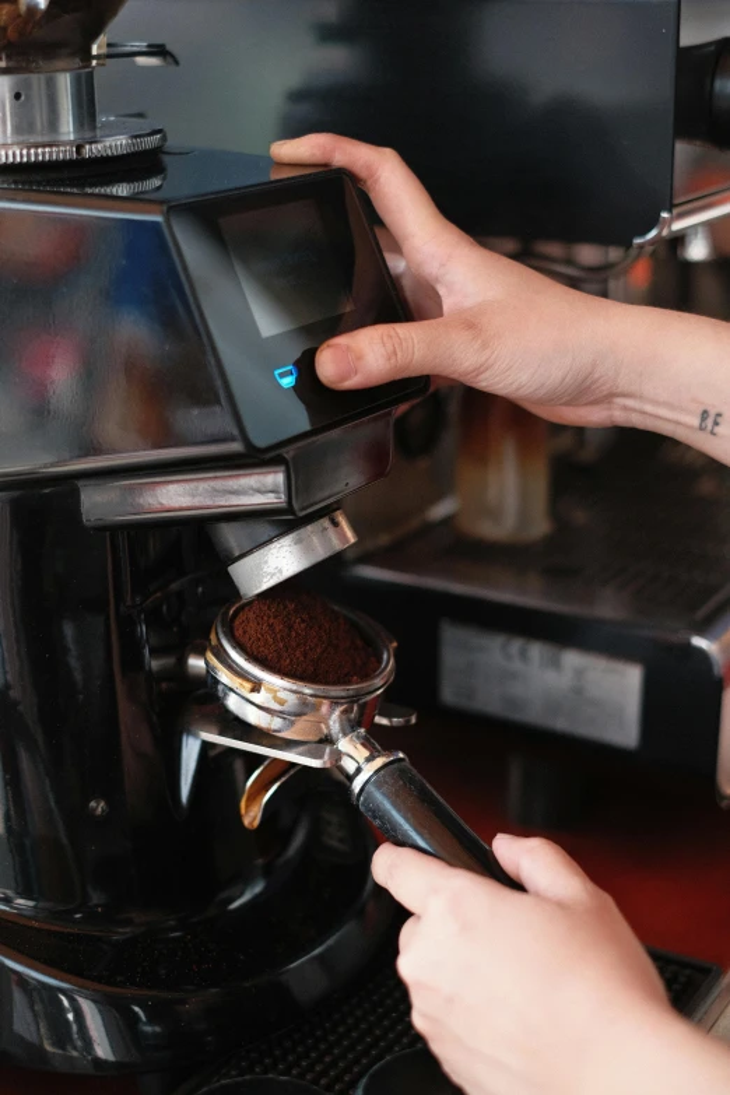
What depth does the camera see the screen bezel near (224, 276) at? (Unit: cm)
72.6 centimetres.
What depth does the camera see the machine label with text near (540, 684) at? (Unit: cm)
103.4 centimetres.
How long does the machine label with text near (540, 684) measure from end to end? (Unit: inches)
4.1 inches.
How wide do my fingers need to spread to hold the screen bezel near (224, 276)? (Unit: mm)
72 millimetres.
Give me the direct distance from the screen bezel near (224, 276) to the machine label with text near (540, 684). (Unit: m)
0.376 metres.
